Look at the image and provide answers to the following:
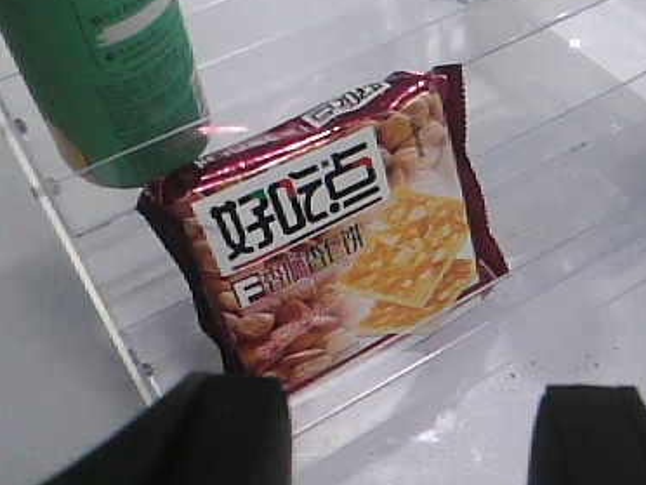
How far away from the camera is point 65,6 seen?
30.8cm

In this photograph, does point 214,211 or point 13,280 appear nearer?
point 214,211

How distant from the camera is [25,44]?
0.326 m

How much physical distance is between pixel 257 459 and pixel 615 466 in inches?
1.58

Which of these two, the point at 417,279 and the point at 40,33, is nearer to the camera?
the point at 40,33

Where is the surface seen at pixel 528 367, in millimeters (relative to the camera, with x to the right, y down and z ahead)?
(100, 61, 408)

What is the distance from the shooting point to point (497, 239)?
46.5 cm

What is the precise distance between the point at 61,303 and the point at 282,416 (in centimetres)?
39.0

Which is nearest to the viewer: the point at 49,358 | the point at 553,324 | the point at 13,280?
the point at 553,324

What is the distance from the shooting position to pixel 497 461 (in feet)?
1.245

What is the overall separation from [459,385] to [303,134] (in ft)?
0.480

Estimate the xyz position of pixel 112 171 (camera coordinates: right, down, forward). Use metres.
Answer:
(-0.085, -0.029, 0.359)

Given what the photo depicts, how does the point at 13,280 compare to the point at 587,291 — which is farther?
the point at 13,280

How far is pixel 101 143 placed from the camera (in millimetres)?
353

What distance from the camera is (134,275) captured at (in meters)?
0.481

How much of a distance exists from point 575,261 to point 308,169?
179mm

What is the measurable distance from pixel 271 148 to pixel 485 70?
262 millimetres

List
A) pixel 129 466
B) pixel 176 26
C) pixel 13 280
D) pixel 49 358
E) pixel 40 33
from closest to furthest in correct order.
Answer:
pixel 129 466 → pixel 40 33 → pixel 176 26 → pixel 49 358 → pixel 13 280

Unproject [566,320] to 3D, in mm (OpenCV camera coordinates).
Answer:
(124, 40, 423)

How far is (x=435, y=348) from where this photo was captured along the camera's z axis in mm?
422

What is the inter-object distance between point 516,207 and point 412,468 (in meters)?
0.170

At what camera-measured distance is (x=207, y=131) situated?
1.193 feet

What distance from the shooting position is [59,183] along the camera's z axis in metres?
0.354
